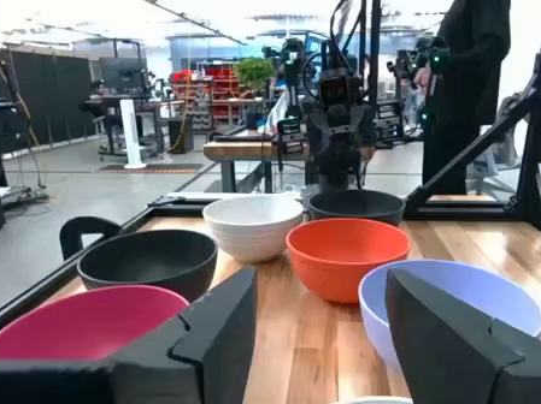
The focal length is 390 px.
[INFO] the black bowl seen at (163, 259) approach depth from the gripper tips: 363 mm
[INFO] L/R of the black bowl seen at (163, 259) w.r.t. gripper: Left
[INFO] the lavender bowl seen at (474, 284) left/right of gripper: Right
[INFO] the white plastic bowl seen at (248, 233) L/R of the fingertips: Left
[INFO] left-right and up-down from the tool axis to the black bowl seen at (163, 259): Left by 181 mm, down by 166 mm
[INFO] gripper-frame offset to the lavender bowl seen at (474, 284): Right by 168 mm, down by 136 mm, forward by 244 mm
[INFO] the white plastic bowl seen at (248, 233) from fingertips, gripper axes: Left by 73 mm, down by 147 mm, forward by 404 mm
